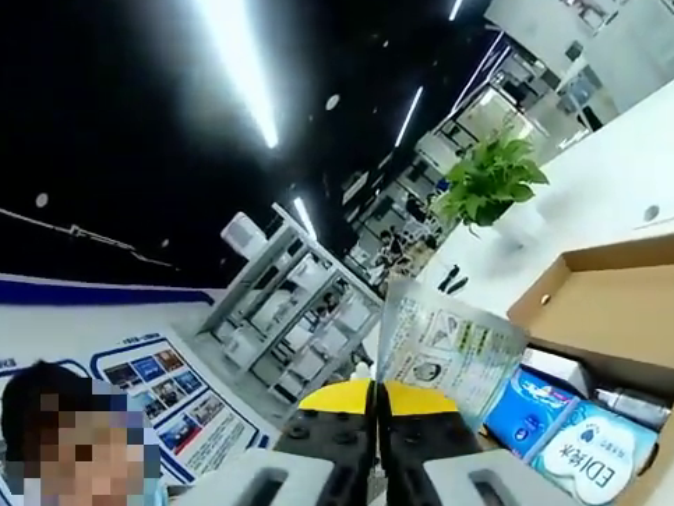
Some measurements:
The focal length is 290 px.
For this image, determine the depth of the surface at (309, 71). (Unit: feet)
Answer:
7.9
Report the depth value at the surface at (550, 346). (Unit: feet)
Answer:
0.9
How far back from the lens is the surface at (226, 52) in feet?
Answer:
5.4
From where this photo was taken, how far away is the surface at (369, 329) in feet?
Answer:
7.9
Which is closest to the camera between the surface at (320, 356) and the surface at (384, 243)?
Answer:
surface at (320, 356)
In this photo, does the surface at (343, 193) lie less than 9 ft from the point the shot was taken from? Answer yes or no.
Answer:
no
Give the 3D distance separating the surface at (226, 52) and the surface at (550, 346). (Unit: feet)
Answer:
7.6
